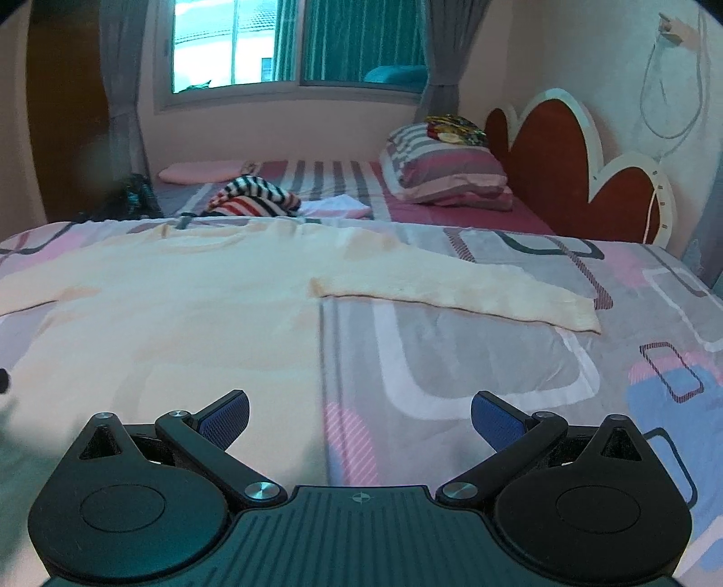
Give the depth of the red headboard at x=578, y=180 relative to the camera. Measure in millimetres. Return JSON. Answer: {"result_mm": 1044}
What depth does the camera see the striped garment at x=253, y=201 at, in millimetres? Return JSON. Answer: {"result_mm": 930}
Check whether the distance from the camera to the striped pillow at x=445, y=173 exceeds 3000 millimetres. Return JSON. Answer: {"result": false}
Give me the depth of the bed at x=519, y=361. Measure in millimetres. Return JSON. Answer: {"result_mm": 323}
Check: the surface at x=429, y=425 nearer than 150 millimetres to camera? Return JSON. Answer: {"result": false}
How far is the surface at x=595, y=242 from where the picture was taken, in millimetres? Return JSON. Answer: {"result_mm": 605}
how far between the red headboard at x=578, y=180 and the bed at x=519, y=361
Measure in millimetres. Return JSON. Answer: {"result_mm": 1147}
